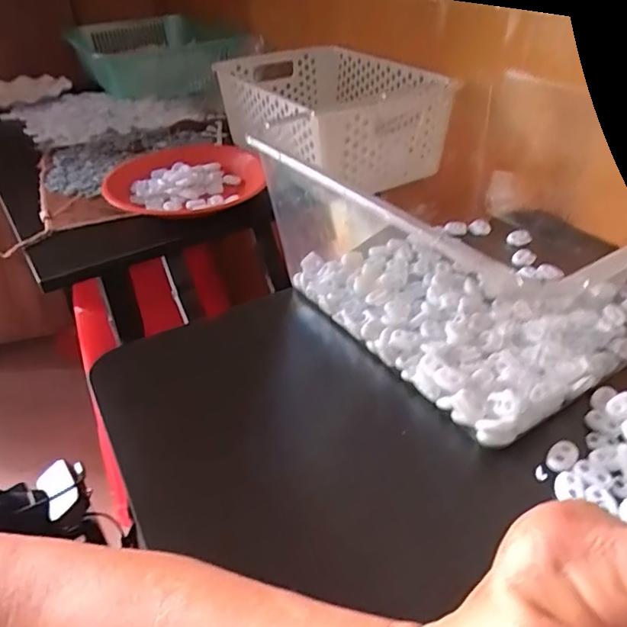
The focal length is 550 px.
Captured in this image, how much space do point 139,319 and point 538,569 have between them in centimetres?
56.5

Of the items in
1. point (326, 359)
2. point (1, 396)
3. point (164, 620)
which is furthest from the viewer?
point (1, 396)

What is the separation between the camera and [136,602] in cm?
22.4

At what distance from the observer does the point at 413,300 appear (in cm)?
46.7

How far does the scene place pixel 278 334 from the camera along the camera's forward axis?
0.51m

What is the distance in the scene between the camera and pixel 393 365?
406 mm

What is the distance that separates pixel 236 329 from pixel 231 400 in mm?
78

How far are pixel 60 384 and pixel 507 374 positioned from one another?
1517 mm

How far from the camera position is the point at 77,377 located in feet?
5.29

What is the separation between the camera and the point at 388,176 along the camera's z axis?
26.64 inches

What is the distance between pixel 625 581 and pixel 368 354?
0.30 metres

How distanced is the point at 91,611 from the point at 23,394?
5.259ft

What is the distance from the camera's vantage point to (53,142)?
2.760 feet

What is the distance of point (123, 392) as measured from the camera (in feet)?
1.55

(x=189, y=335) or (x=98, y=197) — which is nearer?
(x=189, y=335)

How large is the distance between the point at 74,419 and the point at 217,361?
1.36 metres

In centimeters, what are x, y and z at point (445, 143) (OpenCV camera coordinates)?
(16.3, -21.1, 67.7)

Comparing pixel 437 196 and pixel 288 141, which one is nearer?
pixel 288 141

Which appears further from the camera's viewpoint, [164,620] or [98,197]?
[98,197]

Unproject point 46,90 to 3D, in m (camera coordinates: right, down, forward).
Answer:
(-0.549, -0.458, 1.124)

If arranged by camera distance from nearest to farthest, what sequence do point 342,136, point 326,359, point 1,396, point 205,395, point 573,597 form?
point 573,597 → point 326,359 → point 205,395 → point 342,136 → point 1,396

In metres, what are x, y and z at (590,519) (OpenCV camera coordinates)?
(0.078, 0.058, 0.154)

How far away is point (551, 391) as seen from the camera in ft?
1.18
